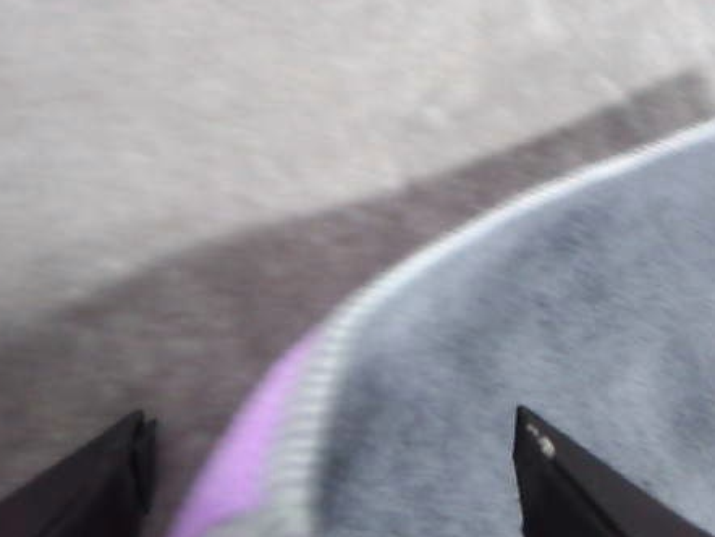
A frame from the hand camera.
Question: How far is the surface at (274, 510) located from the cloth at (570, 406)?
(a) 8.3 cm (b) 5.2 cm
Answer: (a)

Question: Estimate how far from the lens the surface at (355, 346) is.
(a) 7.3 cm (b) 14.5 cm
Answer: (b)

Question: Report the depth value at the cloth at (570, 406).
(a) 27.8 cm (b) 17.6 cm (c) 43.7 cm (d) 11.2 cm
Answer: (b)

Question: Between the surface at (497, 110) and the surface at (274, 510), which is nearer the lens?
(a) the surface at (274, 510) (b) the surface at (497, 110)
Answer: (a)

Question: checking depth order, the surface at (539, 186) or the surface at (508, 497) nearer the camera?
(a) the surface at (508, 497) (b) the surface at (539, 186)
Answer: (a)

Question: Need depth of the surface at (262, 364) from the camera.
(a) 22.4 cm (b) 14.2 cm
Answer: (b)

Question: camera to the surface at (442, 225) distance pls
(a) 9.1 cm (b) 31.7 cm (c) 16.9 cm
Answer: (c)

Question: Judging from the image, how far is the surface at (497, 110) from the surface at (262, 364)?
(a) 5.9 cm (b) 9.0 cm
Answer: (b)

